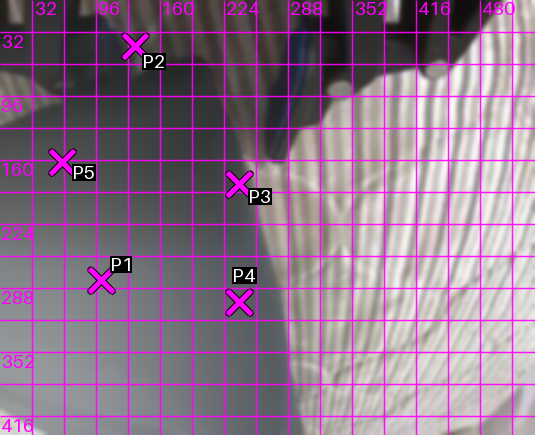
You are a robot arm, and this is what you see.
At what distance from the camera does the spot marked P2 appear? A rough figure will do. 0.11 metres
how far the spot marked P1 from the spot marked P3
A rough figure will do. 0.05 metres
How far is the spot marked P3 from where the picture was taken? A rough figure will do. 0.10 metres
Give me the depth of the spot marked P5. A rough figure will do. 0.08 metres
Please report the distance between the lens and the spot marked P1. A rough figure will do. 0.10 metres
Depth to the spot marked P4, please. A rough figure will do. 0.11 metres
